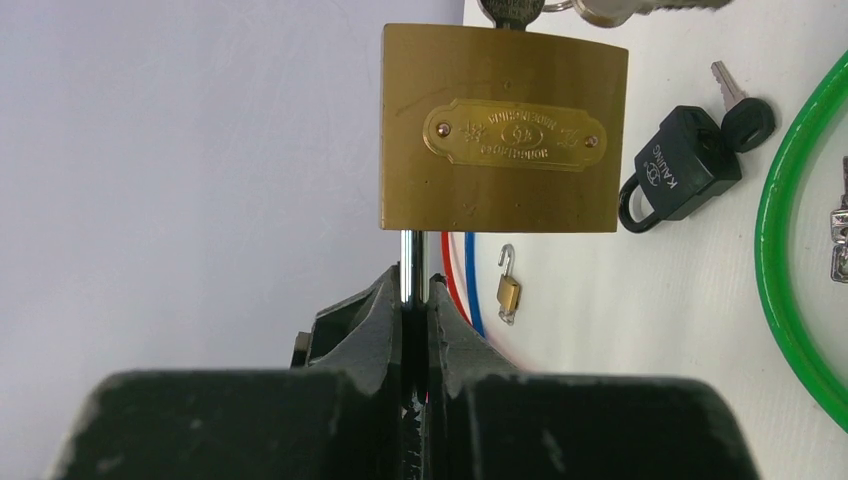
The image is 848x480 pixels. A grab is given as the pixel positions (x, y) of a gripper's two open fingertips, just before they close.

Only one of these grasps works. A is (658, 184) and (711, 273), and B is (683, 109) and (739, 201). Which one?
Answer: B

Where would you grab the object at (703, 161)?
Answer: [[689, 99], [722, 216]]

